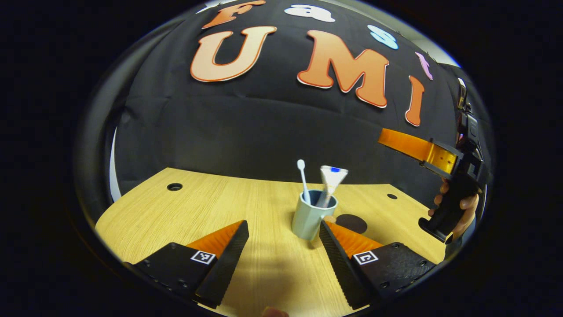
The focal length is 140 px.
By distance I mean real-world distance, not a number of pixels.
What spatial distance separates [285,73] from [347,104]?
226 millimetres

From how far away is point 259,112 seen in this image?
0.39 m

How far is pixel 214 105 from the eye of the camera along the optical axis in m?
0.36

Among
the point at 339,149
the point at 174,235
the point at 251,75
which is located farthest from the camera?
the point at 339,149

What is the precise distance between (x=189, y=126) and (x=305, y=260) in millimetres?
511

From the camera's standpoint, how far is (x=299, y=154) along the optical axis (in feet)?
1.48

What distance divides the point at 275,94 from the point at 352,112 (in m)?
0.26

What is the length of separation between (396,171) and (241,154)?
679mm

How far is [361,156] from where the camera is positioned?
475 mm

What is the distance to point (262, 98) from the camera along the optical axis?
36.6cm

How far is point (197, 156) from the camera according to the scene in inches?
16.77

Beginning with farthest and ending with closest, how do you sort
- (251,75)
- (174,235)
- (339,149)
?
(339,149) > (251,75) > (174,235)

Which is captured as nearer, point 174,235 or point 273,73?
point 174,235

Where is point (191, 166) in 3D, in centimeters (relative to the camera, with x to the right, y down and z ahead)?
(-32.5, 2.2, 43.7)

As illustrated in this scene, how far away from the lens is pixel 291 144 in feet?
1.42

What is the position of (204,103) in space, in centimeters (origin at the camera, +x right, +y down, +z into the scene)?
(-23.8, -20.3, 35.6)

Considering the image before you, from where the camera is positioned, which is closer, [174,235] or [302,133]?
[174,235]

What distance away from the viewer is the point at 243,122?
1.292 feet

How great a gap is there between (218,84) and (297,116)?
0.27 m

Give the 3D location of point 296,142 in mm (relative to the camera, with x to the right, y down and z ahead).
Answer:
(46, -65, 433)

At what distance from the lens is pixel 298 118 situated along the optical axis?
40.1 centimetres

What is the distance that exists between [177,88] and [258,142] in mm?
370

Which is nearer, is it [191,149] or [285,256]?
[285,256]
